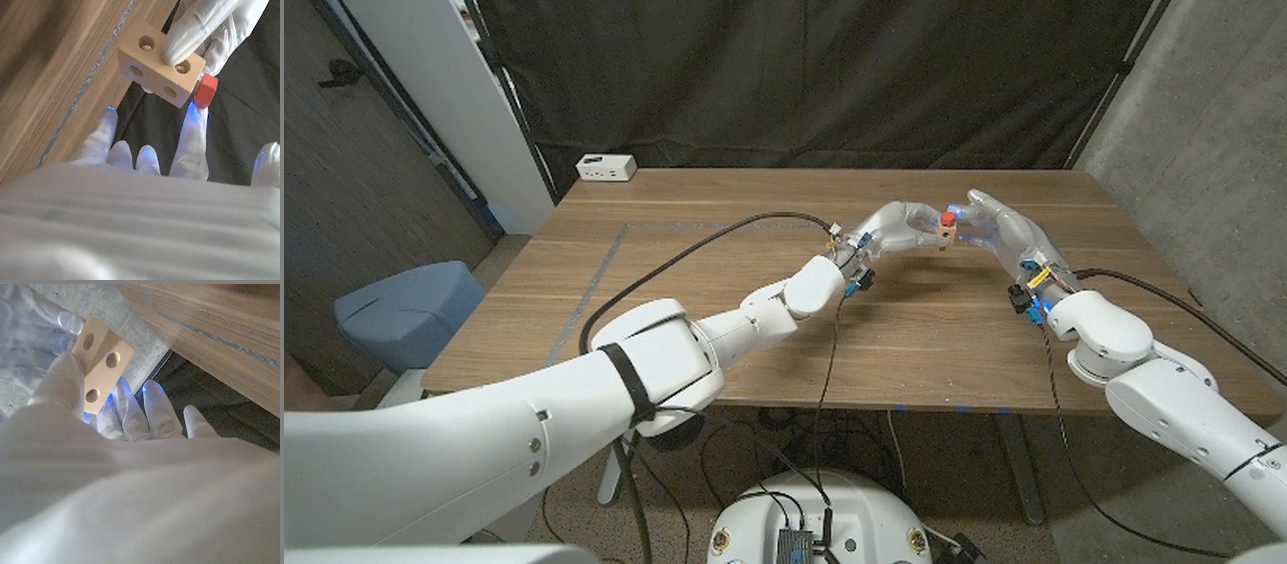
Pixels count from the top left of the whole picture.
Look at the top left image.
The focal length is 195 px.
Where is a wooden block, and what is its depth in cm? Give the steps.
Position in the image: (160, 69)
Opposite edges: (121, 37), (194, 88)
Size in the image = √((194 - 121)² + (88 - 37)²) = 89 px
Real size ≈ 5.9 cm
Distance = focal length · real size / size in the image = 195 · 5.9 / 89 = 12.9 cm
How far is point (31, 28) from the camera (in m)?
0.21
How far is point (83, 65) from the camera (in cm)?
33.6
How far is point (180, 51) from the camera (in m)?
0.13
